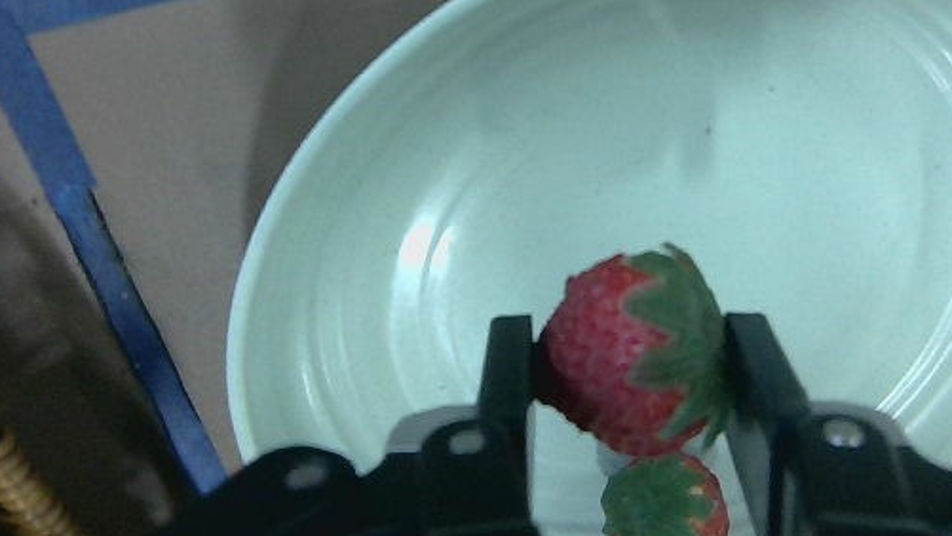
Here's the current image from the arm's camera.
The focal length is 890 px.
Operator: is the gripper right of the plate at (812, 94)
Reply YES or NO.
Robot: NO
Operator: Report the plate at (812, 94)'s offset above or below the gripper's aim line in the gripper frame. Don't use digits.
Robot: four centimetres up
